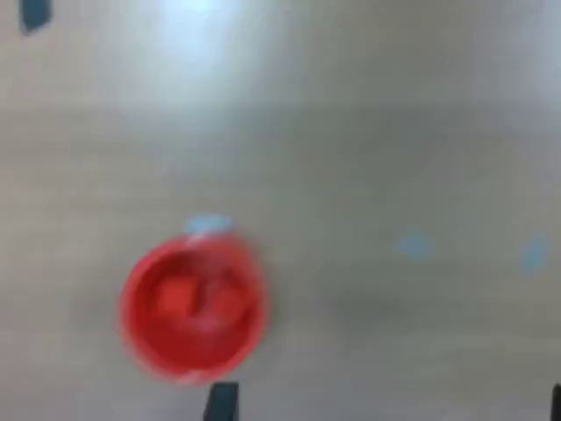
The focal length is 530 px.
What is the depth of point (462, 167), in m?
0.408
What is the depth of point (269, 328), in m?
0.432
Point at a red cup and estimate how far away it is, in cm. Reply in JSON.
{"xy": [195, 303], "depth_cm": 41.6}
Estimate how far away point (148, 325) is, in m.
0.396
